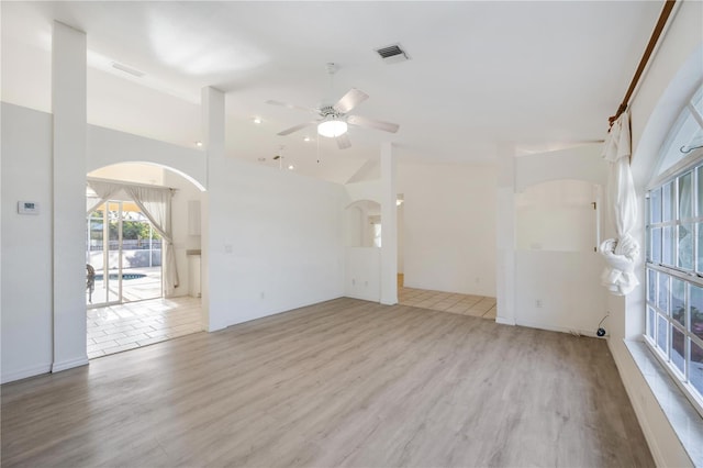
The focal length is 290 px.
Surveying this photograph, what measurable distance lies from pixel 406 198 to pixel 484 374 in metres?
5.97

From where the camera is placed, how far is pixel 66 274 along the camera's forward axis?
10.2 ft

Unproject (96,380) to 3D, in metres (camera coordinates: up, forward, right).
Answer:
(-1.45, 2.88, -2.52)

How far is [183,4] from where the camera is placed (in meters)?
2.49

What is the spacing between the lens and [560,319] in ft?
14.5

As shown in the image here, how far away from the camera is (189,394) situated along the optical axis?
8.66 ft

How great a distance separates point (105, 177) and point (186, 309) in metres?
3.59

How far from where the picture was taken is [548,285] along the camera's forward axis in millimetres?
4504

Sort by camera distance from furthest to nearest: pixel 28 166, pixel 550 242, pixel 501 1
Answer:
pixel 550 242
pixel 28 166
pixel 501 1

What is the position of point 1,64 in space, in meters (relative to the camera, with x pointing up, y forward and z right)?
(2.22, 3.83, -4.59)

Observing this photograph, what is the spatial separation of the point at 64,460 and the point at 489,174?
7981mm

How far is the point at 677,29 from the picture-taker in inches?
68.9

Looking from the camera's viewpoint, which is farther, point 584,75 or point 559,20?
point 584,75

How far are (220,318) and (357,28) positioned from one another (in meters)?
4.21

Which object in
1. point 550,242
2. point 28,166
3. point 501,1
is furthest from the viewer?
point 550,242

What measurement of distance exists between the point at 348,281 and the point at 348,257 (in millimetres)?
579

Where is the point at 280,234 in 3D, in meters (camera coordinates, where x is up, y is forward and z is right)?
(-0.01, 5.57, -1.35)

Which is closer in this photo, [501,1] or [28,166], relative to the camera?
[501,1]

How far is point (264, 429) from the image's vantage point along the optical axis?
2.18m

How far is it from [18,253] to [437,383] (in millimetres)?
4281

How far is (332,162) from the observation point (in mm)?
8469

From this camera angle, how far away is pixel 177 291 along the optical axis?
704cm

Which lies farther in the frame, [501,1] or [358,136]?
[358,136]
